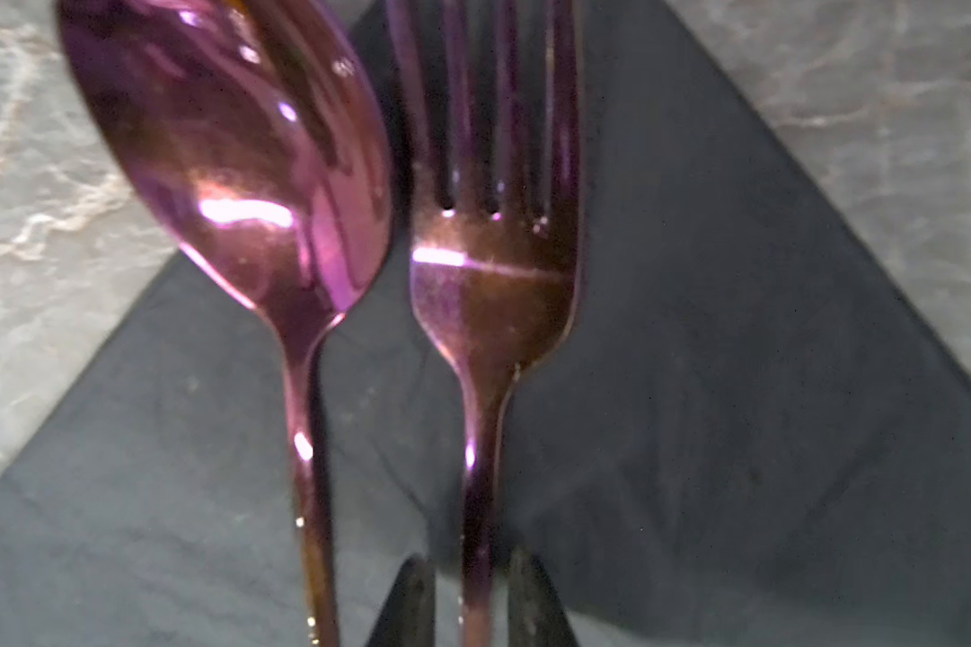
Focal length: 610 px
> How far left/right must the TCP travel to sit in line with the spoon at (217, 71)?
1: left 3 cm
2: right 3 cm
1
> Measure how far the fork at (492, 235) is from the gripper's fingertips.
1: 17 cm
2: 5 cm
3: 9 cm
4: 29 cm
2
> Say whether I should move up or down, in my camera's view, to point at the spoon at (217, 71).
1: down
2: up
2
> i need the depth for the spoon at (217, 71)
1: 7 cm
2: 11 cm
1
